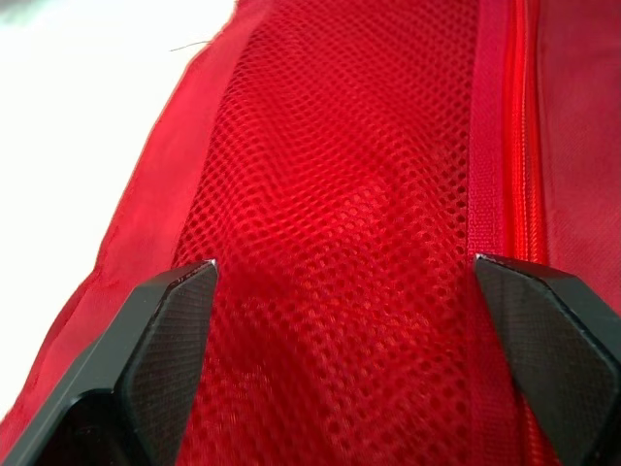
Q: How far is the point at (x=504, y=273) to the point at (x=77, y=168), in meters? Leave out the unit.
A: 0.173
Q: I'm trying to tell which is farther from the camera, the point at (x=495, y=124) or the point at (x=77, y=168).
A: point at (x=77, y=168)
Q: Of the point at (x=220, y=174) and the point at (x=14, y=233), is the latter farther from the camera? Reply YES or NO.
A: YES
